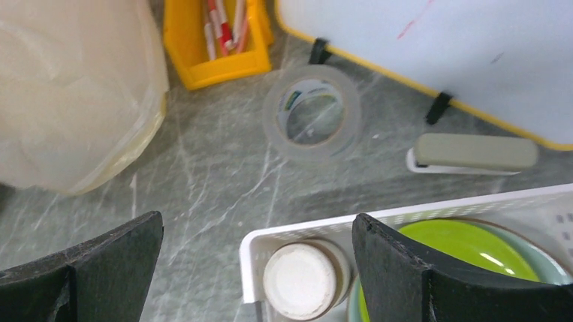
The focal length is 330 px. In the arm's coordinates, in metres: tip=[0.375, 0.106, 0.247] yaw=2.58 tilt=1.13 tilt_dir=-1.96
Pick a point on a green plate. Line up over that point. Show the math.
Green plate: pixel (465, 242)
Where the gripper would land: (336, 240)
Gap right in the image ≈ 0.123 m
Gap up in the image ≈ -0.004 m
Image right, in the arm's axes = (cos(yaw), sin(yaw)) = (cos(2.58), sin(2.58)) = (-0.846, 0.533)
Image up, in the arm's axes = (-sin(yaw), cos(yaw)) = (-0.533, -0.846)
Move = gap right × image right + gap up × image up = 0.123 × (-0.846, 0.533) + (-0.004) × (-0.533, -0.846) = (-0.102, 0.069) m
Target = tip + move = (0.375, 0.106) + (-0.102, 0.069) = (0.273, 0.175) m
Length of the move = √((-0.102)² + 0.069²) = 0.123 m
Lined up before the move (within 0.02 m)? 0.123 ≥ 0.02, so no
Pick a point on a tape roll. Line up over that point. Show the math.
Tape roll: pixel (311, 82)
Where the gripper would land: (336, 240)
Gap right in the image ≈ -0.015 m
Gap up in the image ≈ 0.175 m
Image right, in the arm's axes = (cos(yaw), sin(yaw)) = (cos(2.58), sin(2.58)) = (-0.846, 0.533)
Image up, in the arm's axes = (-sin(yaw), cos(yaw)) = (-0.533, -0.846)
Move = gap right × image right + gap up × image up = -0.015 × (-0.846, 0.533) + 0.175 × (-0.533, -0.846) = (-0.081, -0.156) m
Target = tip + move = (0.375, 0.106) + (-0.081, -0.156) = (0.294, -0.050) m
Length of the move = √((-0.081)² + (-0.156)²) = 0.176 m
Lined up before the move (within 0.02 m)? 0.176 ≥ 0.02, so no
